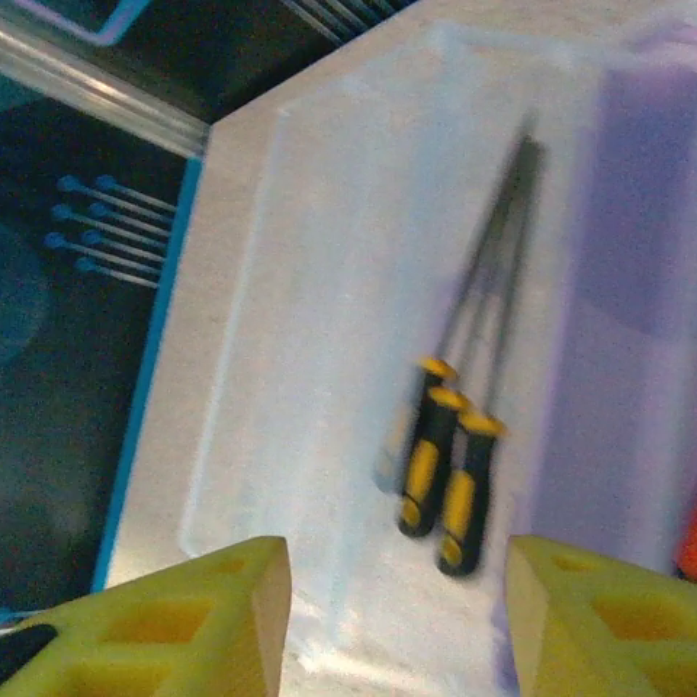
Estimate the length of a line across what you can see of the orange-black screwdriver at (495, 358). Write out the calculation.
True span ≈ 17.6 cm
Edges: (453, 575), (537, 142)
Span in the image = √((537 − 453)² + (575 − 142)²) = 441 px
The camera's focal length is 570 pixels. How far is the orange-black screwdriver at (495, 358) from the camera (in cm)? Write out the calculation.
Depth = focal length × true span ÷ span in the image = 570 × 17.6 ÷ 441 = 22.7 cm
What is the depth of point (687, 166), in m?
0.26
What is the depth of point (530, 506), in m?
0.20
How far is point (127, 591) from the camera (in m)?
0.07
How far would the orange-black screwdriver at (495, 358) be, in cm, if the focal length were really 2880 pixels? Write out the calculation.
Depth = focal length × true span ÷ span in the image = 2880 × 17.6 ÷ 441 = 114.9 cm
